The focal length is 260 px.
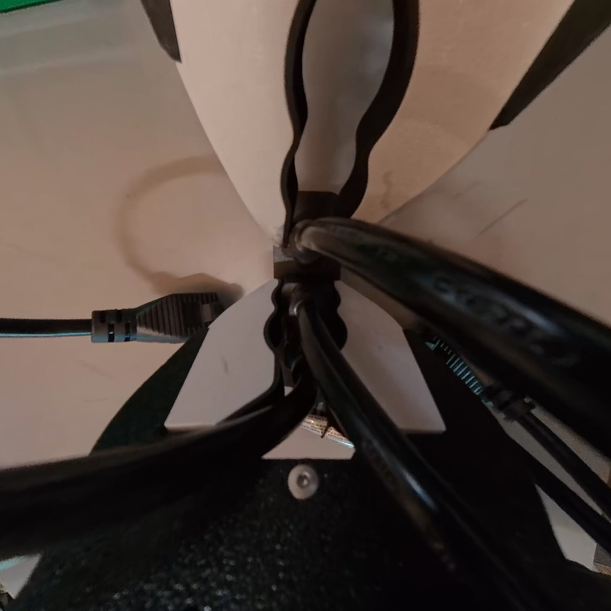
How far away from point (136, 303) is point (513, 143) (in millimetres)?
256

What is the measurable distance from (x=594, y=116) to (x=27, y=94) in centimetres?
31.7

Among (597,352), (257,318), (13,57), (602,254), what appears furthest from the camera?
(602,254)

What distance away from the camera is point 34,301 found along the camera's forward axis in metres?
0.176

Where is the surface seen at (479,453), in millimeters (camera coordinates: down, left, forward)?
(33, -39, 57)

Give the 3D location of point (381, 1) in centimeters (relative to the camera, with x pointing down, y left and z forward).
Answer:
(-15.5, -3.9, 13.1)

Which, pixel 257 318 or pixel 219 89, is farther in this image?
pixel 257 318

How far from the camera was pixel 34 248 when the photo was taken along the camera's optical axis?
16.6 cm

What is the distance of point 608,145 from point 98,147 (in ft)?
0.973

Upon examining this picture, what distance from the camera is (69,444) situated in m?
0.210

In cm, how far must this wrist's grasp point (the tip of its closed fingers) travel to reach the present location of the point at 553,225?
16.3

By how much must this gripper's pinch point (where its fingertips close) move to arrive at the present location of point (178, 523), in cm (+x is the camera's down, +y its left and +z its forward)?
(4.8, 2.1, -9.9)

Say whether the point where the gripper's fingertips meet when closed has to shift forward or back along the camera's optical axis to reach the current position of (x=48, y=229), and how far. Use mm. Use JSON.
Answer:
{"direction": "forward", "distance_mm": 19}

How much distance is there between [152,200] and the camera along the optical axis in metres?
0.158

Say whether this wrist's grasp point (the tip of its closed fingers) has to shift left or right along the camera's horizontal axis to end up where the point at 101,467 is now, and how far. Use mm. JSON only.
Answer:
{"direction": "left", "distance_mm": 33}

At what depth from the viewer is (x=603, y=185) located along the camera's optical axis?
0.155 meters

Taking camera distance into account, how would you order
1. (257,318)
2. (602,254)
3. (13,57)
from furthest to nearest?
(602,254) > (13,57) > (257,318)

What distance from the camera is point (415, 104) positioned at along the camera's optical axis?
5.4 centimetres

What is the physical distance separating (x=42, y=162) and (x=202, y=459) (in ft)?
0.668

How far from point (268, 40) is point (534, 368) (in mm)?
69

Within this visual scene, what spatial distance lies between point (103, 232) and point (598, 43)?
0.981 feet

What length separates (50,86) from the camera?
0.463ft

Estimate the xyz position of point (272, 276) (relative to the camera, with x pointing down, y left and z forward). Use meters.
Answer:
(-0.020, 0.022, 0.172)

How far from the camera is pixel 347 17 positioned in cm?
13.3

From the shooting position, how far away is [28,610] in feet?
0.125

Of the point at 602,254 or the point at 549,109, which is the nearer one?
the point at 549,109

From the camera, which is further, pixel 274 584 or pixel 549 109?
pixel 549 109
